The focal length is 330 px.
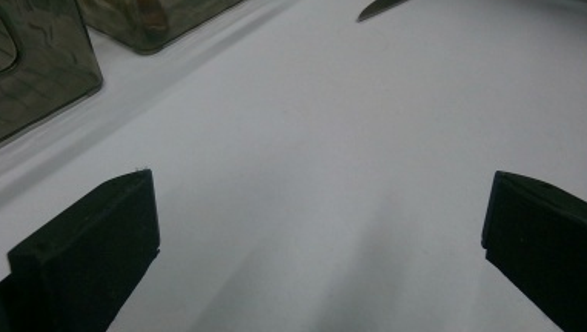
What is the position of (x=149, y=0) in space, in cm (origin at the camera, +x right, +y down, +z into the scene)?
(-8.3, -9.5, 18.8)

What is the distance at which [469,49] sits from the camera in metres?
0.271

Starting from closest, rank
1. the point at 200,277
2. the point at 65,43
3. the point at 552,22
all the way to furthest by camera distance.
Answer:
the point at 200,277
the point at 65,43
the point at 552,22

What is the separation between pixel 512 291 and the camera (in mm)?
146

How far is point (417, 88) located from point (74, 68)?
20.6 centimetres

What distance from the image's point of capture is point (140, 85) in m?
0.195

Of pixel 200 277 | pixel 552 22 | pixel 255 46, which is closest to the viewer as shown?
pixel 200 277

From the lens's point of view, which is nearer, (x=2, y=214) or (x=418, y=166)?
(x=2, y=214)

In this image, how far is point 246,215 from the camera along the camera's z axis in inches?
5.99

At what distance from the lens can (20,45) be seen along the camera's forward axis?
0.139 m

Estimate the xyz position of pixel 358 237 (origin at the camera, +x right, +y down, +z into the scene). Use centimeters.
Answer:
(3.0, 3.2, 15.3)

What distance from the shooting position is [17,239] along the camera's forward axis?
13.2 centimetres

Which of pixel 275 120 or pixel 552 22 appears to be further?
pixel 552 22

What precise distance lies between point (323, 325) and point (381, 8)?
274 mm

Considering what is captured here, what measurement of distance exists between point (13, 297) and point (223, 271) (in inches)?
3.47

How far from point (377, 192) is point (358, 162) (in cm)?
2.1

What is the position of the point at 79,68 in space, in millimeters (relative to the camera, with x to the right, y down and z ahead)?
(-109, -50, 167)

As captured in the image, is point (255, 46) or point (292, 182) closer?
point (292, 182)

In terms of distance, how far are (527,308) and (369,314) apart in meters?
0.070

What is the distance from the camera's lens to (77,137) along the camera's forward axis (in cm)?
16.6

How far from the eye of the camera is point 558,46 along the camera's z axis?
29.4cm

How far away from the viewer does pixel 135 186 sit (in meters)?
0.075

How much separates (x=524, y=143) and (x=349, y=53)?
130mm
